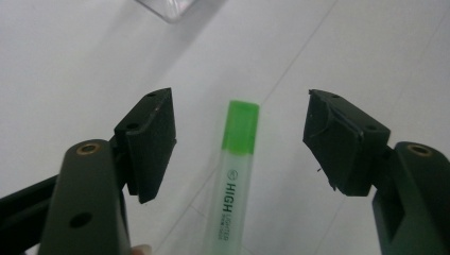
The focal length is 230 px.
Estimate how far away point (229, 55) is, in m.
0.206
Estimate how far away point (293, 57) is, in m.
0.207
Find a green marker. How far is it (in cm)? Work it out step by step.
Location: (227, 210)
Edge pixels: (216, 177), (249, 181)
Apparent span = √((249 − 216)² + (181 − 177)²) = 33 px
Real span ≈ 2.4 cm
Depth = focal length × real span ÷ apparent span = 230 × 2.4 ÷ 33 = 16.7 cm
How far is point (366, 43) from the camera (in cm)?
21.2
